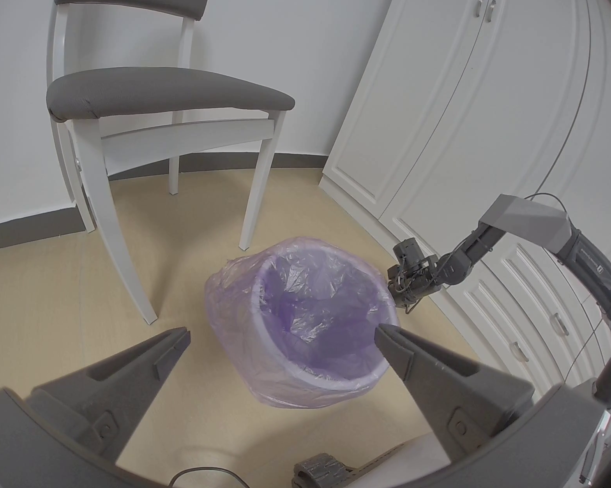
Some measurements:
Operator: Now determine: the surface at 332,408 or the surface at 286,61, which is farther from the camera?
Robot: the surface at 286,61
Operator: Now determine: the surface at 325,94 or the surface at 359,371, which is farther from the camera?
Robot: the surface at 325,94
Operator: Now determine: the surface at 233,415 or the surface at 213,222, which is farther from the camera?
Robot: the surface at 213,222
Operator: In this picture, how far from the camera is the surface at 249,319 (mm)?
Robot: approx. 227mm
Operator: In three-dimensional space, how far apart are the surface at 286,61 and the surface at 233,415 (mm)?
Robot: approx. 1174mm
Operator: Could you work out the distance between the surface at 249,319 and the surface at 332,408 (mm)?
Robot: approx. 340mm
